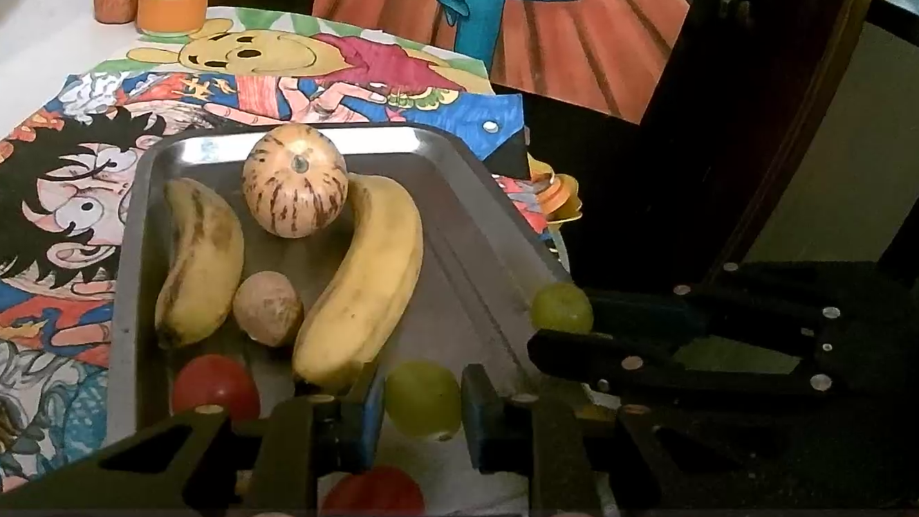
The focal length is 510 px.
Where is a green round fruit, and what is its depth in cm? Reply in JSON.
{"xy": [422, 396], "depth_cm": 14.9}
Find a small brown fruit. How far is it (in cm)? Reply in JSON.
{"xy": [269, 306], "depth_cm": 18.6}
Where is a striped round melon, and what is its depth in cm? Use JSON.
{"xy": [294, 178], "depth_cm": 22.3}
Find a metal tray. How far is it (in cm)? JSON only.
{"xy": [473, 223], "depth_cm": 28.7}
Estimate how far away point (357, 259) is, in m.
0.201
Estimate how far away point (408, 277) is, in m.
0.207
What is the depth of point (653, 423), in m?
0.085
